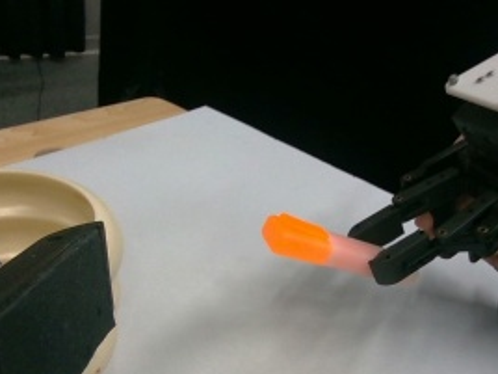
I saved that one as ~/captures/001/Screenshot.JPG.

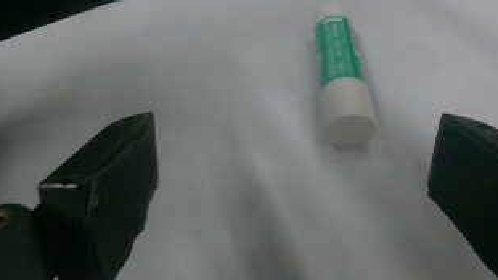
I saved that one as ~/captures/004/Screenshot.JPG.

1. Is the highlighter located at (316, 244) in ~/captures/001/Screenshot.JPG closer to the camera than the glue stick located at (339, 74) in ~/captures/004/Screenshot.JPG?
No
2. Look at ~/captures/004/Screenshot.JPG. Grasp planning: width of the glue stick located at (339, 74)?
2.2 centimetres
